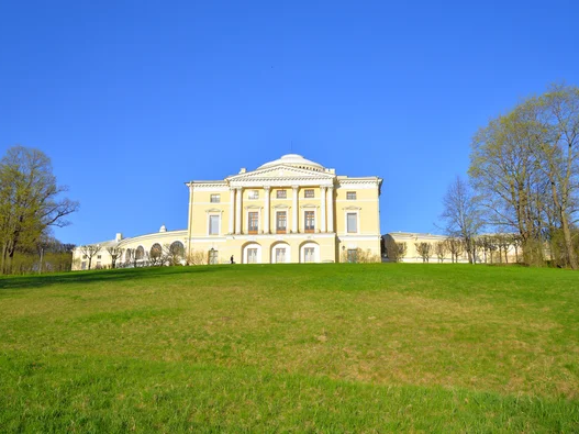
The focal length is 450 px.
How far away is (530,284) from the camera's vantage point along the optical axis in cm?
1903

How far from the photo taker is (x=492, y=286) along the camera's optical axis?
61.2ft

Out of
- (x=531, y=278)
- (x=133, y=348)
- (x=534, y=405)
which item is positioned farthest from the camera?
(x=531, y=278)

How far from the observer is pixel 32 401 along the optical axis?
20.1 ft

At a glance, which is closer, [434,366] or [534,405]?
[534,405]

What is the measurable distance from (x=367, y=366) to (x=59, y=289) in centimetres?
1660

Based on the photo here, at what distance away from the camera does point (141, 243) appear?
72007mm

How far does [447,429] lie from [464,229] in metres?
35.9

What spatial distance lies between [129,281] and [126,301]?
22.3 feet

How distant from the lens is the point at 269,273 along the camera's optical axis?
26131 millimetres

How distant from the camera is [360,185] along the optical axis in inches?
2234

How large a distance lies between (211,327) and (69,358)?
401 cm

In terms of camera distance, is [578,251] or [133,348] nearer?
[133,348]

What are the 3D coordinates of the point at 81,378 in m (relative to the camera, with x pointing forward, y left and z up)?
(7.30, 3.33, -2.59)

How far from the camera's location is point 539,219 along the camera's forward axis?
34665 millimetres

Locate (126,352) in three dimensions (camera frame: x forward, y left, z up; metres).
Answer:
(10.05, 3.60, -2.99)

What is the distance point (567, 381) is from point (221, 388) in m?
6.29

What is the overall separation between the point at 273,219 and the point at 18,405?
49.7 m

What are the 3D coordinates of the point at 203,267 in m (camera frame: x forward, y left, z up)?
(32.73, 6.19, -3.65)

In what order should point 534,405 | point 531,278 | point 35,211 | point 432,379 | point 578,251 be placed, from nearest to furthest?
point 534,405 → point 432,379 → point 531,278 → point 578,251 → point 35,211

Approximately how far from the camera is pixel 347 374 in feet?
29.1

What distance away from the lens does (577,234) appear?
32.5 meters

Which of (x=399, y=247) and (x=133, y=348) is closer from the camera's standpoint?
(x=133, y=348)
